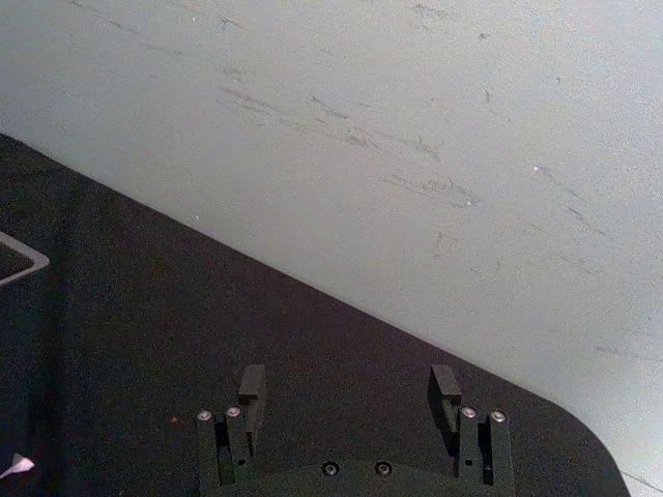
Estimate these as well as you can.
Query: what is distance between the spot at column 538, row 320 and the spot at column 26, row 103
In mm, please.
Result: ~622mm
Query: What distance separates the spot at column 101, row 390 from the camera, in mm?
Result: ~258mm
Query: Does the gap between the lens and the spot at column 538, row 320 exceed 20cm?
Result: yep
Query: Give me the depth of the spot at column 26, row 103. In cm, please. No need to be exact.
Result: ~48cm
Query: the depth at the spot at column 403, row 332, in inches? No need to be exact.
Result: ~17in
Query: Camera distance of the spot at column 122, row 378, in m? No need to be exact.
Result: ~0.27m
